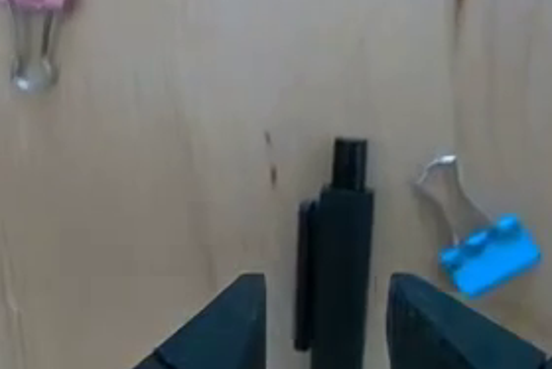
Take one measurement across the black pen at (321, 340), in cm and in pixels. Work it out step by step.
Actual size ≈ 1.4 cm
Opposite edges: (294, 340), (363, 342)
Size in pixels = √((363 − 294)² + (342 − 340)²) = 69 px
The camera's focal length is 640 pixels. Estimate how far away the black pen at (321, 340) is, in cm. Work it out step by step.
Depth = focal length × actual size ÷ size in pixels = 640 × 1.4 ÷ 69 = 13.0 cm
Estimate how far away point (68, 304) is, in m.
0.139
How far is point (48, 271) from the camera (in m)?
0.138
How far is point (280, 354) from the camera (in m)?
0.135
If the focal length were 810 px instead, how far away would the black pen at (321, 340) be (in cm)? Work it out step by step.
Depth = focal length × actual size ÷ size in pixels = 810 × 1.4 ÷ 69 = 16.4 cm
